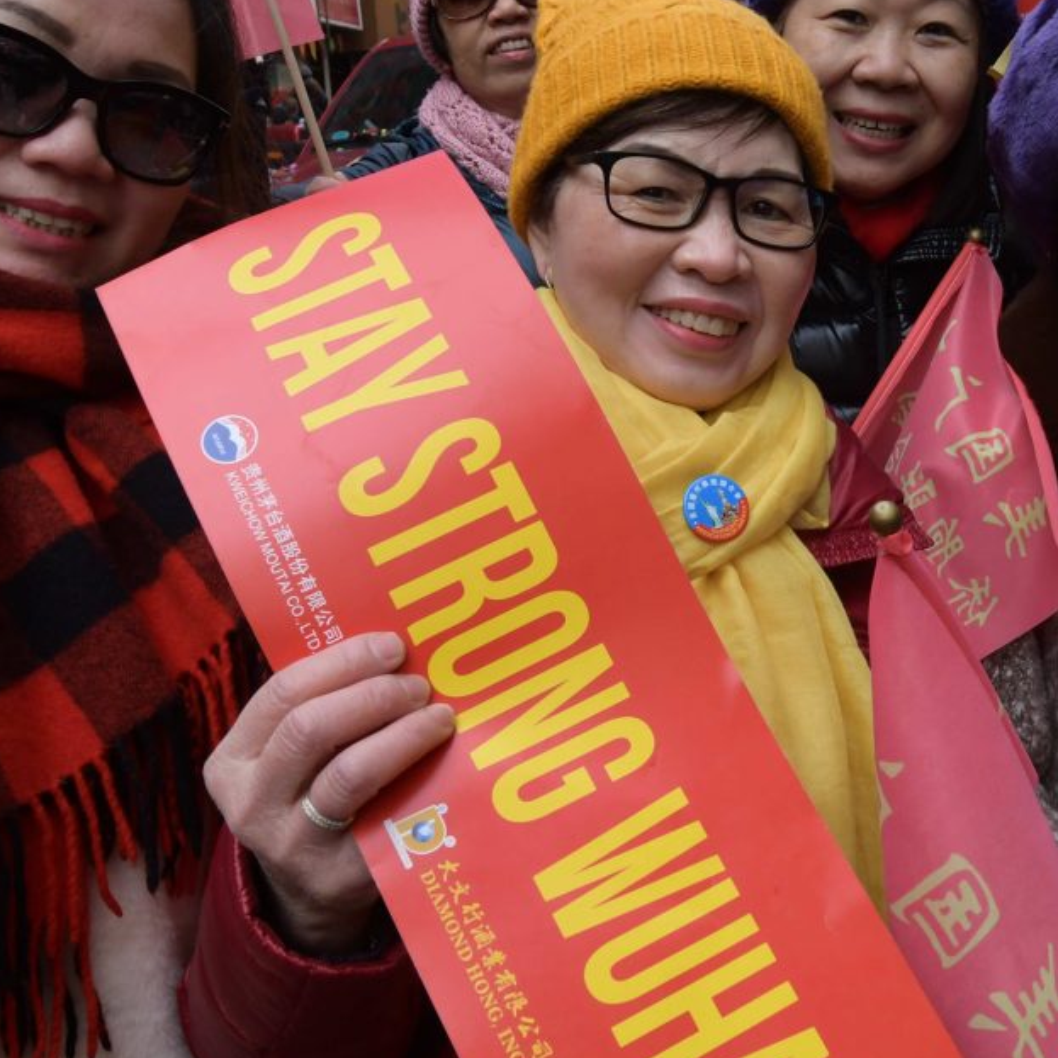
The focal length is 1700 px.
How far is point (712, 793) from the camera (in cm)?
68.6
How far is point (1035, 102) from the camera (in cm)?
104.3
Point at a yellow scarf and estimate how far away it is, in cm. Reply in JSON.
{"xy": [765, 568], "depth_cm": 84.1}
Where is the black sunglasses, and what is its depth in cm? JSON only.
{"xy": [55, 85], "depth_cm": 78.4}
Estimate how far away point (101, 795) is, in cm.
73.5
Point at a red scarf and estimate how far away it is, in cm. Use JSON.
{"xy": [5, 578], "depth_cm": 73.9}
